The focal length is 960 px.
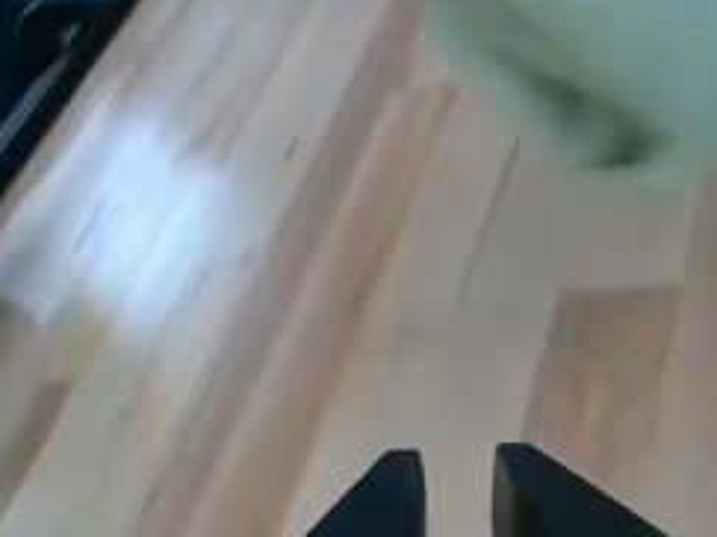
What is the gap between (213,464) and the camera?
0.399 metres

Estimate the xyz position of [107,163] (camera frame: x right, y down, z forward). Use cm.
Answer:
(-17.3, -7.1, 66.5)

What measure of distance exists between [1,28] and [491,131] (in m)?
3.636

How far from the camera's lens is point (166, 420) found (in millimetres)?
437

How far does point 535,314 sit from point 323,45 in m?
0.304

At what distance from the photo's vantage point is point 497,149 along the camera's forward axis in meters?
0.441

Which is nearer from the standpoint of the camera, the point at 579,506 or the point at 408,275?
the point at 579,506

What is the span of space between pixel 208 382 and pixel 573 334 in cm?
17.8

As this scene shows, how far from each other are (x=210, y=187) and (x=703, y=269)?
31.3 cm

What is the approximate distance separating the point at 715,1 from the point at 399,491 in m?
0.230

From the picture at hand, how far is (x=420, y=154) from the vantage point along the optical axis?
18.49 inches

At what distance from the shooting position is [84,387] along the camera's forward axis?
1.619 ft

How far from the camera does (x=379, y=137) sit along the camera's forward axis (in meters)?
0.502

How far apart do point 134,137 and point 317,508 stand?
1.285 feet

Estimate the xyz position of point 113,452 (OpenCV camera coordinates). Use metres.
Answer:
(-0.114, 0.086, 0.442)

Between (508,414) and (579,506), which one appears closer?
(579,506)

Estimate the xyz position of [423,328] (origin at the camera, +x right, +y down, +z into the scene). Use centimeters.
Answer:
(2.6, 2.5, 38.7)

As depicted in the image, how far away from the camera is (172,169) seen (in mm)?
604

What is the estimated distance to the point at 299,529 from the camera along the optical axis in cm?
35.0

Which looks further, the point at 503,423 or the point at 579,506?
the point at 503,423

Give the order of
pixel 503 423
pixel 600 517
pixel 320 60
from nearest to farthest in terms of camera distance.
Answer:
pixel 600 517 < pixel 503 423 < pixel 320 60

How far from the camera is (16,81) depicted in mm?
3733

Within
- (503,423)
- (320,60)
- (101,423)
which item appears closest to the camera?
(503,423)
